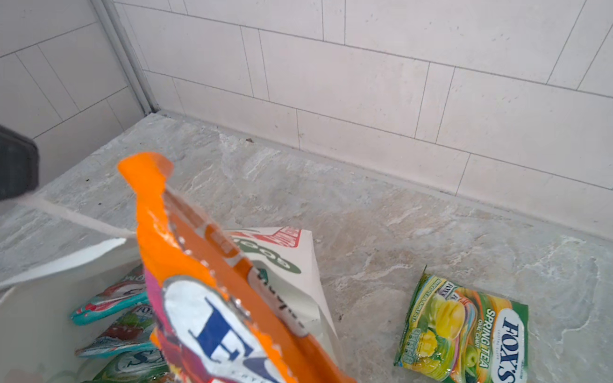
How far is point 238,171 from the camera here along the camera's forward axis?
2.063ft

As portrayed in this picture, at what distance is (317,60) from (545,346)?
0.53 m

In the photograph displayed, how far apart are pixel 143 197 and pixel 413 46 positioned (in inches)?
18.64

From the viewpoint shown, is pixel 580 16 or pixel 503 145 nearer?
pixel 580 16

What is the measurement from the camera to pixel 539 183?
0.48 metres

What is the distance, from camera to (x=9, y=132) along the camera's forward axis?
0.11 metres

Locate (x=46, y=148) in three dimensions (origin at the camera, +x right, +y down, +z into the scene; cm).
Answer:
(-49.4, -7.3, 69.2)

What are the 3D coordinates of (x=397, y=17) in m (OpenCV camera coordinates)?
(0.131, -0.225, 0.460)

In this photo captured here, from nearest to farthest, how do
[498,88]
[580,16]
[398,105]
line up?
[580,16]
[498,88]
[398,105]

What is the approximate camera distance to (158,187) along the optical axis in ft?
0.29

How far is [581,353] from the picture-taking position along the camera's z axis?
1.092 ft

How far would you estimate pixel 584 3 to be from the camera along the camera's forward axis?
1.141 feet

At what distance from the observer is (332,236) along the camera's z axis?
498 millimetres

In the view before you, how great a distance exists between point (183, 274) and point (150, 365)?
0.24 meters

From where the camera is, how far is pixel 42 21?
0.65 metres

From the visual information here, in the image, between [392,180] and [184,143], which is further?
[184,143]

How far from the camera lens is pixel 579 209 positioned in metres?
0.47

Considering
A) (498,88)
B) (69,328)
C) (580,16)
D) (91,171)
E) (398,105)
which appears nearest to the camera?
(69,328)

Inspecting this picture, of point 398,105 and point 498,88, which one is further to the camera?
point 398,105

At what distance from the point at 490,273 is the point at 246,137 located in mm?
546

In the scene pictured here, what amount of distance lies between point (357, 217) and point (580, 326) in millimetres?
342

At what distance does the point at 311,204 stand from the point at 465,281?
0.27 metres

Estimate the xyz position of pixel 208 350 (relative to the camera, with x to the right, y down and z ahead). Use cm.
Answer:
(-2.9, 4.5, 9.4)
